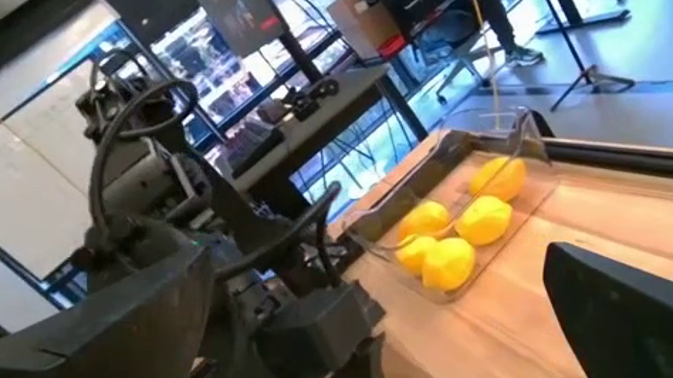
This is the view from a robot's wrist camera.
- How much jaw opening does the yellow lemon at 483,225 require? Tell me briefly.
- 5.2 cm wide.
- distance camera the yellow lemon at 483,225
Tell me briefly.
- 55.5 cm, roughly.
